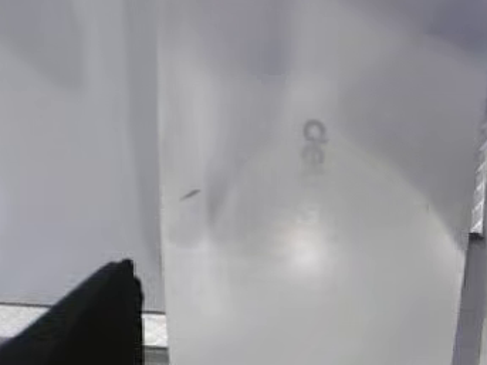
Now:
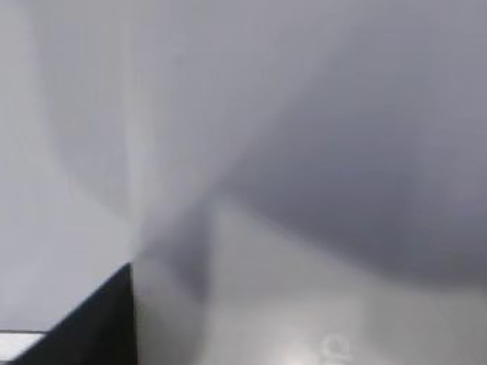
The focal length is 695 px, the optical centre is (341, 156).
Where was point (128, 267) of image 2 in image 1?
on the gripper
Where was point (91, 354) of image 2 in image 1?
on the gripper
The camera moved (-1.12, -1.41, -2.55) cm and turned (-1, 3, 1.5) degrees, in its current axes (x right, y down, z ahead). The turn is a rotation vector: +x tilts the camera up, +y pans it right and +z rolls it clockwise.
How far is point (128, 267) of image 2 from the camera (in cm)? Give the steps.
Match in image 1: it moves with the camera, so can't triangulate
Depth by eye ≈ 11.3 cm
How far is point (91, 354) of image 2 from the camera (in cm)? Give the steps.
Match in image 1: it moves with the camera, so can't triangulate
Depth by eye ≈ 8.8 cm
